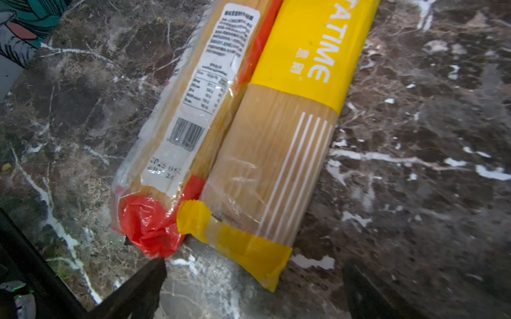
[request] By how much, and which way, is the barcode sticker at (219, 64) off to the side of the gripper?
[reply] 26 millimetres left
[request] For the tool to point directly at the barcode sticker at (219, 64), does it move up or down in the camera picture?
[reply] up
[request] How far must the end effector move forward until its tips are level with the barcode sticker at (219, 64)?
[reply] 103 millimetres
